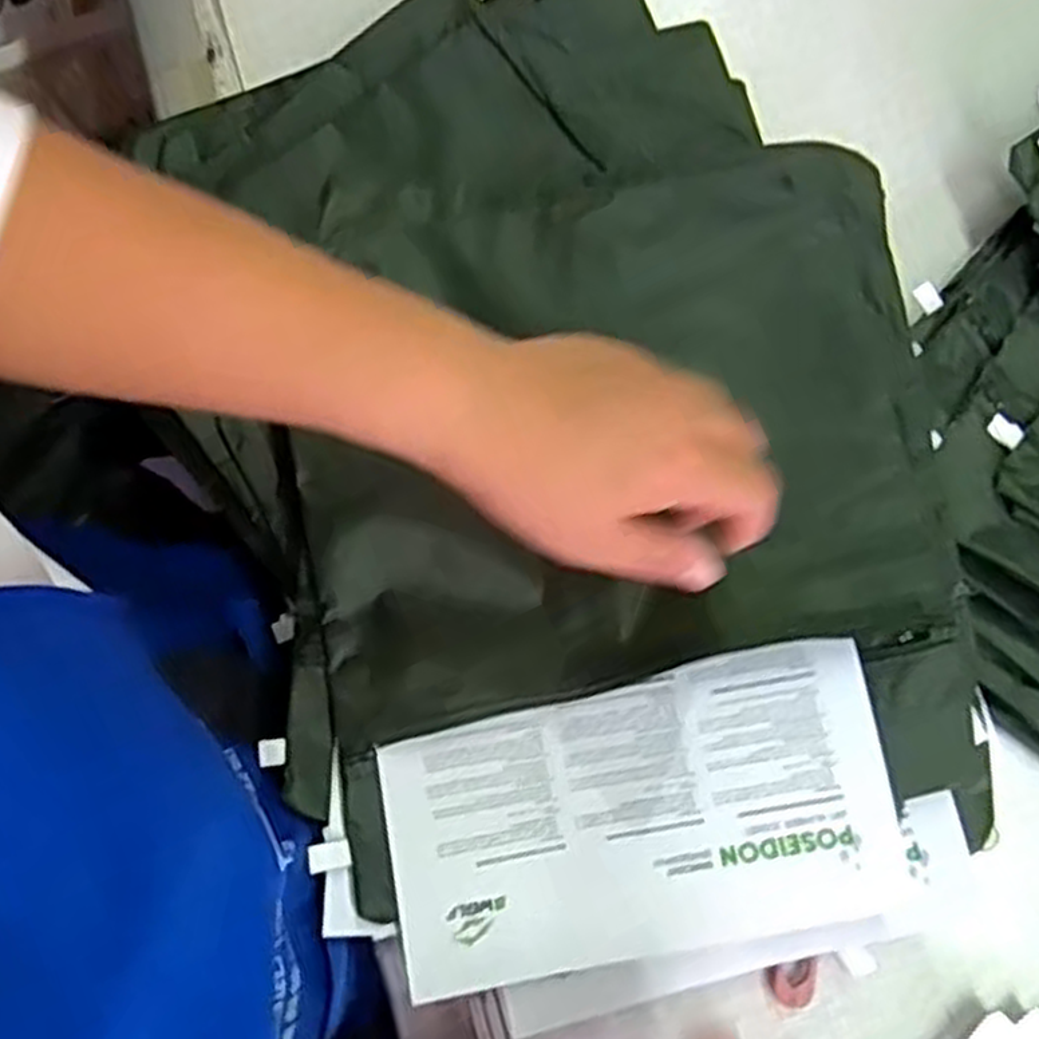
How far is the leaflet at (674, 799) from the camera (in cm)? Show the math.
Edges: (393, 868), (887, 768)
Physical span ≈ 20.8 cm
Span in the image = √((887 − 393)² + (868 − 768)²) = 504 px
Focal length ≈ 990 px
Depth = focal length × physical span / span in the image = 990 × 20.8 / 504 = 40.9 cm
